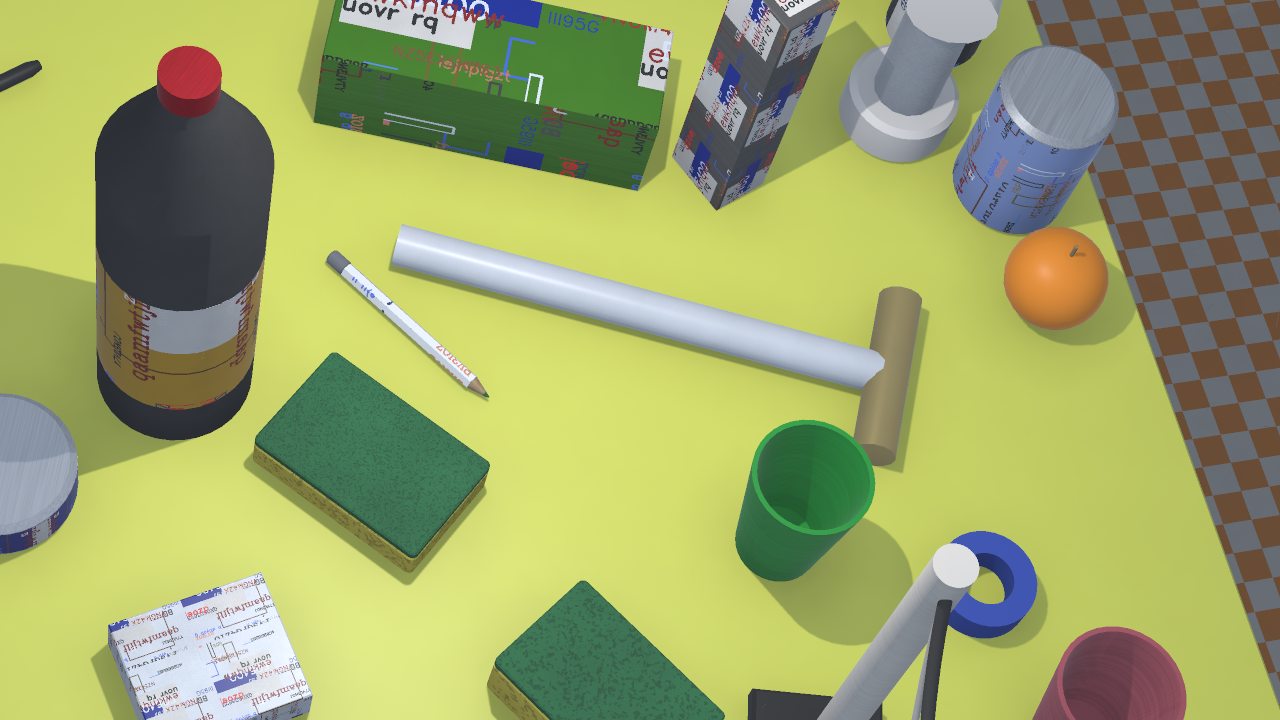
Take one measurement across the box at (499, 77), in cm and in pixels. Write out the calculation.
True size ≈ 20.2 cm
Opposite edges: (326, 41), (661, 111)
Apparent size = √((661 - 326)² + (111 - 41)²) = 342 px
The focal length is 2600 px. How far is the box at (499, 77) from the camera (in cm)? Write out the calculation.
Depth = focal length × true size / apparent size = 2600 × 20.2 / 342 = 153.6 cm
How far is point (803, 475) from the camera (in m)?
1.488
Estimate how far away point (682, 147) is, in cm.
160.3
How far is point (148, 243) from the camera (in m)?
1.281
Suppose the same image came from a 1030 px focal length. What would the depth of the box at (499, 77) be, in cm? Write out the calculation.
Depth = focal length × true size / apparent size = 1030 × 20.2 / 342 = 60.8 cm
